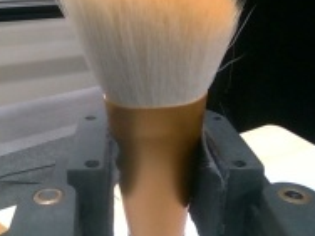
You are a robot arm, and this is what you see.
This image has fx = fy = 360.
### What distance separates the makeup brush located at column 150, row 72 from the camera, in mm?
76 mm

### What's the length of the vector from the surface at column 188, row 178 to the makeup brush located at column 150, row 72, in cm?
3.2 cm

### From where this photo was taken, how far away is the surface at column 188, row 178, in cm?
9.4 cm

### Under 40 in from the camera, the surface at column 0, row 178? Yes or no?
no

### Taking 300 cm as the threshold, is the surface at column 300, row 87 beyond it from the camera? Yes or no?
no

